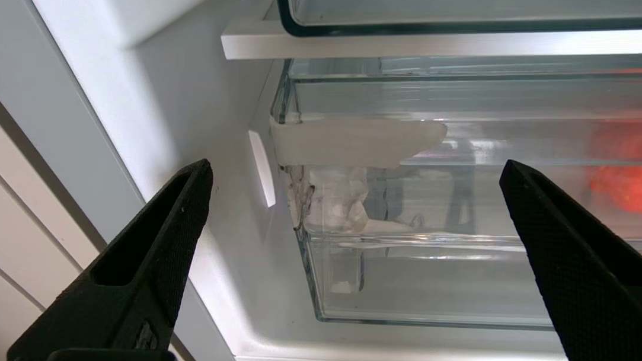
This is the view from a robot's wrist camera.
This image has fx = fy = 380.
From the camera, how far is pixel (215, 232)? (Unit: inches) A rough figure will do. 6 inches.
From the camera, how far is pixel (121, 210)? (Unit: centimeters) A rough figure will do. The camera is 17 centimeters from pixel (121, 210).
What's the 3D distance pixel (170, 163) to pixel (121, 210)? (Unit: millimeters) Roughly 38 millimeters in a straight line.
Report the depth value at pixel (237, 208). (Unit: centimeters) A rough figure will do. Its depth is about 17 centimeters.
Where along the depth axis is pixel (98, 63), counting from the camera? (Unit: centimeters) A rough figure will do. Approximately 12 centimeters.
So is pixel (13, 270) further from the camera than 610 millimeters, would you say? No
